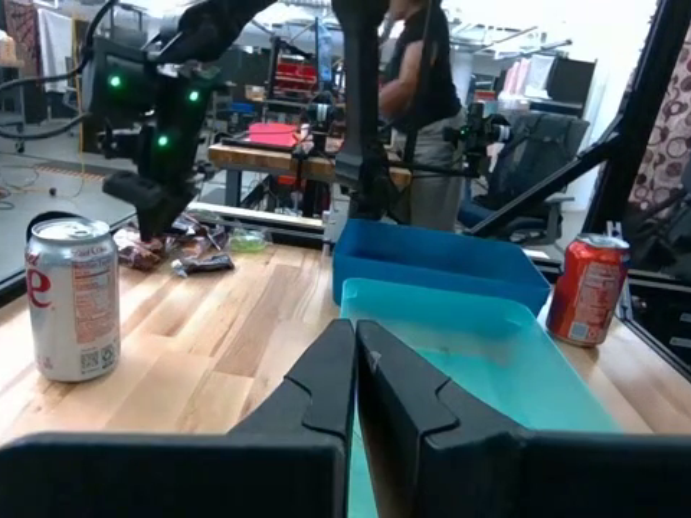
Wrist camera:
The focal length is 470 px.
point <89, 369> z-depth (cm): 36.0
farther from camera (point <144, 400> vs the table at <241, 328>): table at <241, 328>
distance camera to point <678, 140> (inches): 124.1
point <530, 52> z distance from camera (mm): 4114
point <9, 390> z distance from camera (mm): 344
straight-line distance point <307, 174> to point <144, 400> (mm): 1529
